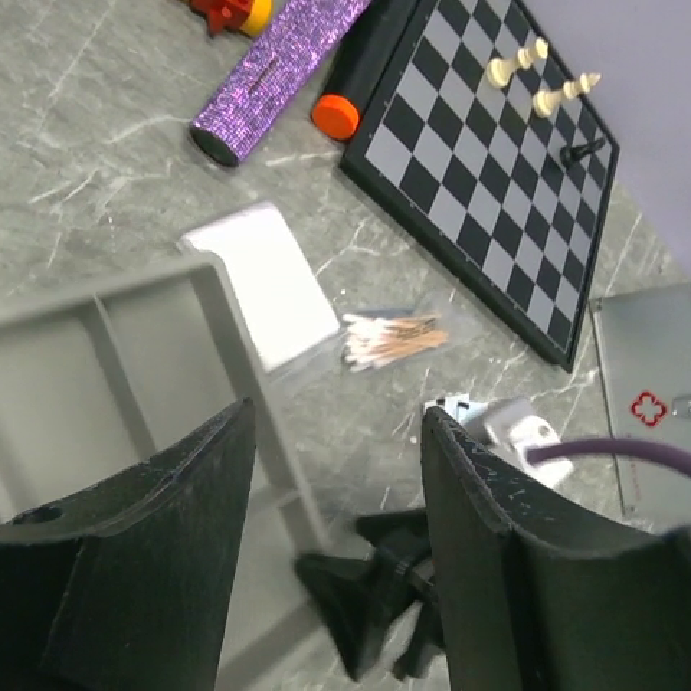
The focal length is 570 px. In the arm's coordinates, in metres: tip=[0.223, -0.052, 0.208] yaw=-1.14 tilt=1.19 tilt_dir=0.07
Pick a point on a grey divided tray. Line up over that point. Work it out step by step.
Grey divided tray: pixel (32, 360)
Where the gripper would land: (106, 427)
Gap right in the image ≈ -0.038 m
Gap up in the image ≈ 0.031 m
Image right, in the arm's axes = (cos(yaw), sin(yaw)) = (cos(-1.14), sin(-1.14)) = (0.418, -0.909)
Image up, in the arm's axes = (-sin(yaw), cos(yaw)) = (0.909, 0.418)
Move = gap right · image right + gap up · image up = -0.038 · (0.418, -0.909) + 0.031 · (0.909, 0.418) = (0.012, 0.048) m
Goal = tip + move = (0.223, -0.052) + (0.012, 0.048) = (0.235, -0.004) m
Length of the move = √(0.012² + 0.048²) = 0.049 m
Lined up to begin with (within 0.02 m)? 0.049 ≥ 0.02, so no
